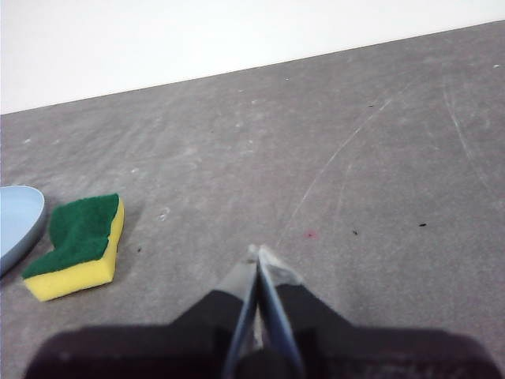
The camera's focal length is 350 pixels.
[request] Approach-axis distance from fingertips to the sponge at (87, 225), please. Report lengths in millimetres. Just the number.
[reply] 177
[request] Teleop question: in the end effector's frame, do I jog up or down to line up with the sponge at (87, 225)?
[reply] down
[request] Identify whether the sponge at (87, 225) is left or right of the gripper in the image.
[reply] left
